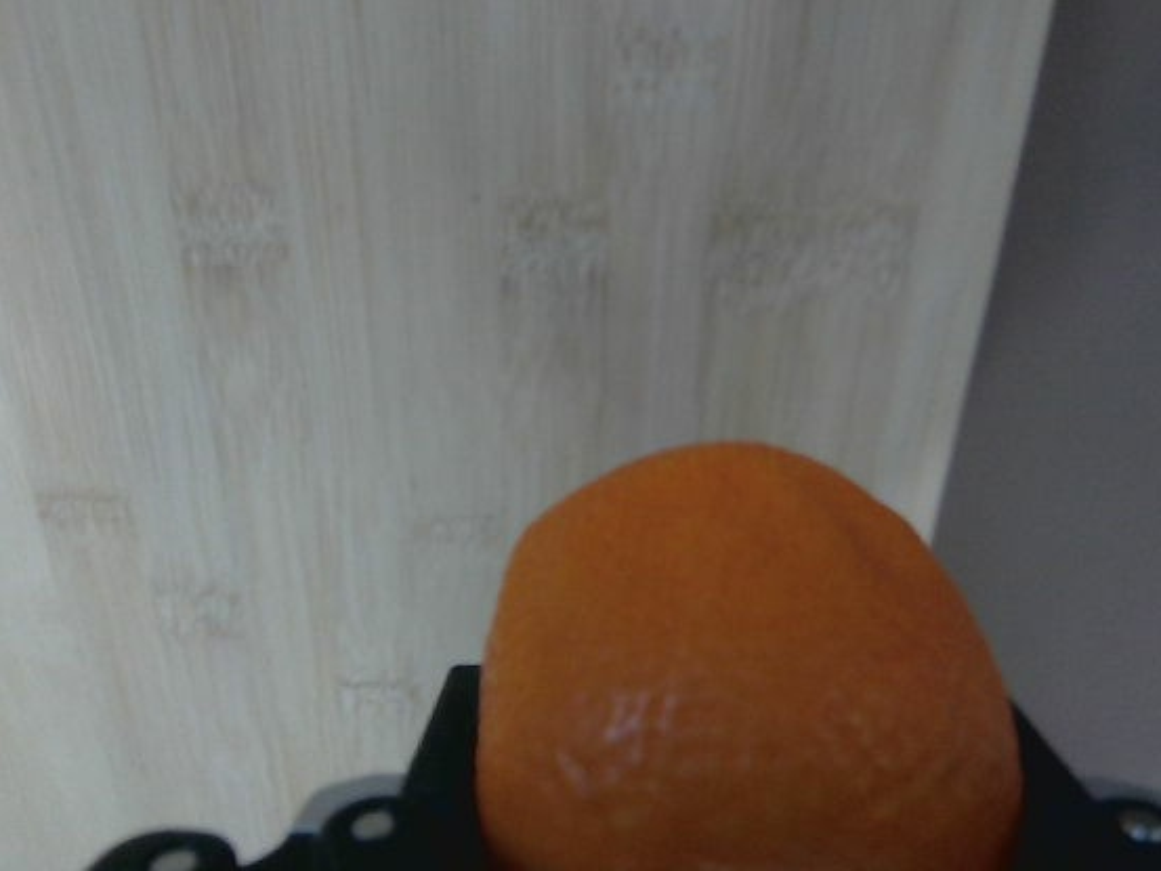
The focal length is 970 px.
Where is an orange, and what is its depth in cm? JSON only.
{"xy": [742, 693], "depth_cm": 10.6}
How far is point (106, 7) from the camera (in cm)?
17.4
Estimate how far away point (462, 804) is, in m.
0.117
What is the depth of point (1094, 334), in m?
0.227
